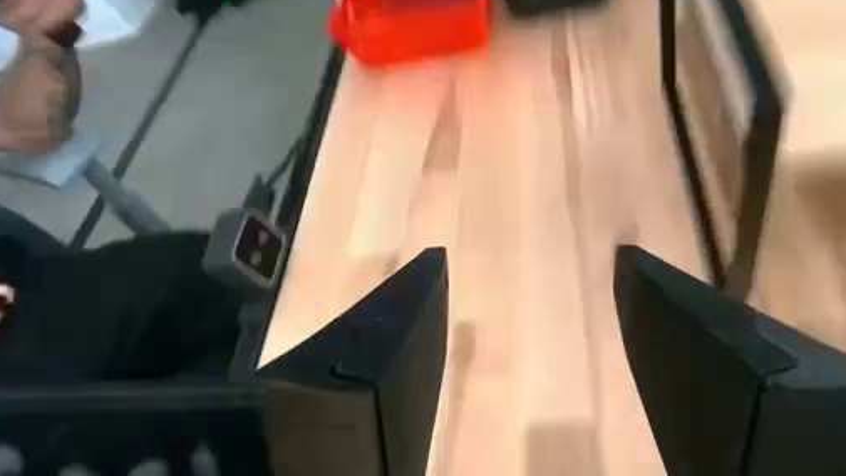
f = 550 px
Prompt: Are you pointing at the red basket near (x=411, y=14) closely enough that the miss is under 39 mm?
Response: No

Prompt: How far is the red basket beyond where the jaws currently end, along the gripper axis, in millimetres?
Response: Approx. 427 mm

